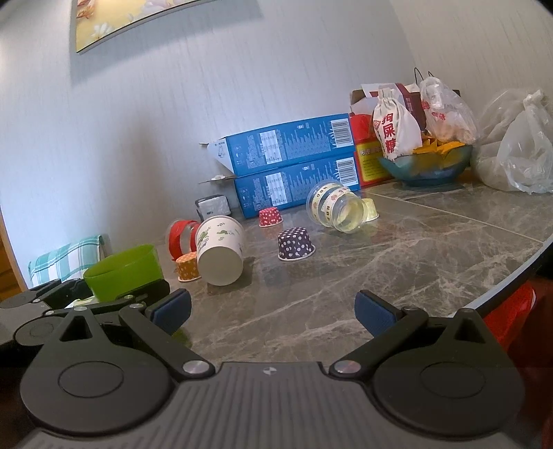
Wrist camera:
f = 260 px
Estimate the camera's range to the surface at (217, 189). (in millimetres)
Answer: 839 millimetres
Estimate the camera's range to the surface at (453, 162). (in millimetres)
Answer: 414 millimetres
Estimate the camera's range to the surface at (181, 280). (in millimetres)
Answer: 330 millimetres
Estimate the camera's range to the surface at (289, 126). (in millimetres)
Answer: 573 millimetres
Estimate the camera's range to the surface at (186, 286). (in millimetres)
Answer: 314 millimetres
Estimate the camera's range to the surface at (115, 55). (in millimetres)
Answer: 665 millimetres
